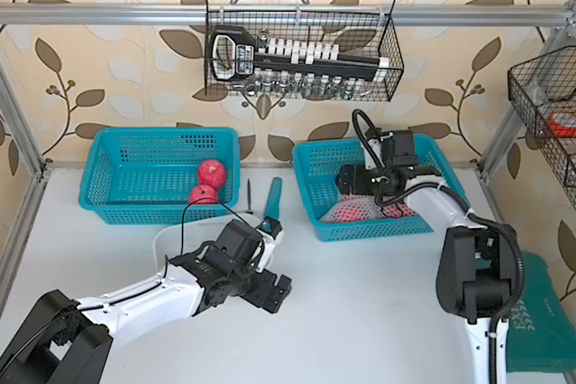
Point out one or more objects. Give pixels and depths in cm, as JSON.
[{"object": "teal knife sheath", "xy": [275, 195], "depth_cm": 117.2}, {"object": "black white tool set", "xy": [236, 53], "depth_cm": 85.1}, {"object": "back black wire basket", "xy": [286, 45], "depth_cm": 82.8}, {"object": "red tape roll", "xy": [564, 124], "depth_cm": 82.3}]
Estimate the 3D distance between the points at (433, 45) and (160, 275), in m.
0.781
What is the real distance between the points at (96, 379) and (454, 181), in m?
0.895
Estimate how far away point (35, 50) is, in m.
1.025
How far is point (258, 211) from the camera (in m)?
1.136
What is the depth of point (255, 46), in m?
0.834
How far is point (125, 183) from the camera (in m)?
1.197
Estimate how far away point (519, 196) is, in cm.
115.7
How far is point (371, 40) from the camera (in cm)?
97.7
